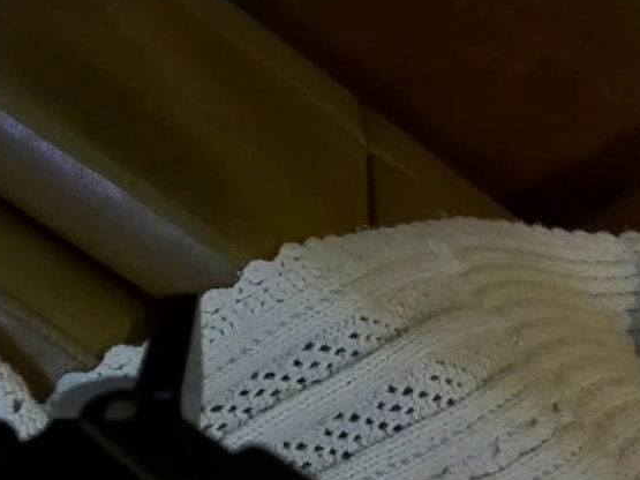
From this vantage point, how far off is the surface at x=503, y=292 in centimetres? 60
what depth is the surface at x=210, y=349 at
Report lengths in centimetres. 45
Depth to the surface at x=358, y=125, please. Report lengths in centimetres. 83
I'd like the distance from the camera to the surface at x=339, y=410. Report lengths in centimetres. 46
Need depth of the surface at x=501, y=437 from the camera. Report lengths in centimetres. 48
